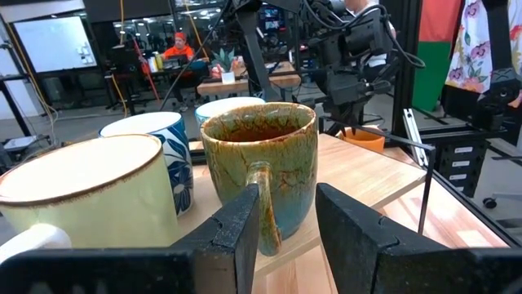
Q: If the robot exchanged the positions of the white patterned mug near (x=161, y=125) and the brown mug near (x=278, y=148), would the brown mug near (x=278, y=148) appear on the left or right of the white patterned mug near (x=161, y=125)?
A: Left
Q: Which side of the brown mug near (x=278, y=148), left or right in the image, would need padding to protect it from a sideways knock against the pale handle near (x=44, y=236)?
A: Left
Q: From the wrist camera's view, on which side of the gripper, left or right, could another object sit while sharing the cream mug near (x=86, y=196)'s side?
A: Left
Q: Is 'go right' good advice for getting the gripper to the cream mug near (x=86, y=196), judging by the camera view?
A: No
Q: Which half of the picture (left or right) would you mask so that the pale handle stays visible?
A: Right
